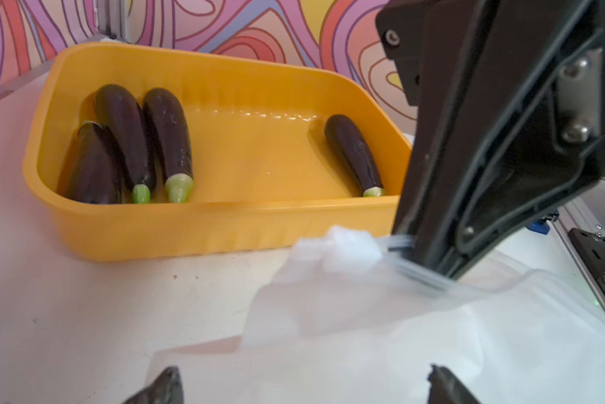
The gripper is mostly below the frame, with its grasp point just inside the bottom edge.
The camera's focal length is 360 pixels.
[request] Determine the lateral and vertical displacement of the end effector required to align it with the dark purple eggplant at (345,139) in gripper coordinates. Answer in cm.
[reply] The sideways and vertical offset from the gripper's axis to the dark purple eggplant at (345,139) is 5.3 cm to the right and 7.1 cm down.
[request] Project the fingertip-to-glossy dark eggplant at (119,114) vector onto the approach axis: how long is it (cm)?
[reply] The forward offset of the glossy dark eggplant at (119,114) from the gripper's fingertips along the gripper's axis is 28.8 cm.
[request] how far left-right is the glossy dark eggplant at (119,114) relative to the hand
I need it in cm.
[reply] Centering the tool tip on the glossy dark eggplant at (119,114) calls for a sideways translation of 18.3 cm to the left.
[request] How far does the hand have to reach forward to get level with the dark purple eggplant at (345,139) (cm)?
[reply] In the pointing direction, the distance still to close between the jaws and the dark purple eggplant at (345,139) is 36.3 cm.
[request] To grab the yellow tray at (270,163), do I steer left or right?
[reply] To grasp the yellow tray, the jaws have to slide left.
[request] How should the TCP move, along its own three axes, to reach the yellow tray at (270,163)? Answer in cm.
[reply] The TCP reaches the yellow tray at (270,163) after a tool-frame translation of 3.9 cm to the left, 8.8 cm down and 33.0 cm forward.
